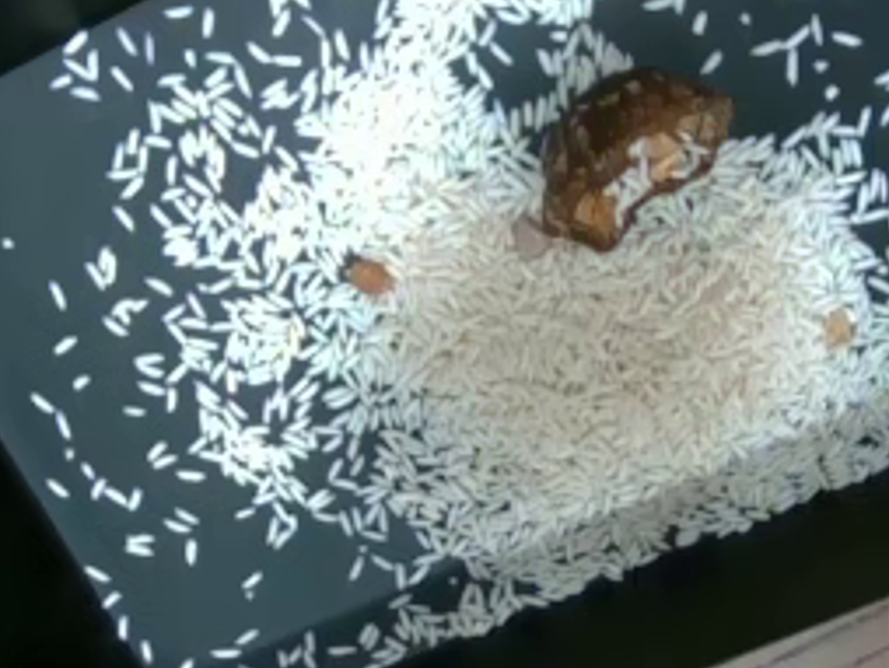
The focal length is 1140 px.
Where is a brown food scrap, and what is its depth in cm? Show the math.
Pixel: (652, 117)
Edge pixels: (542, 216), (706, 84)
Apparent size = sqrt((706 - 542)^2 + (216 - 84)^2) = 211 px
Actual size ≈ 4.2 cm
Depth = focal length * actual size / apparent size = 1140 * 4.2 / 211 = 22.7 cm
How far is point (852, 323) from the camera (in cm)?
26.2
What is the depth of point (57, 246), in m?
0.258
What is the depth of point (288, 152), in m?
0.250
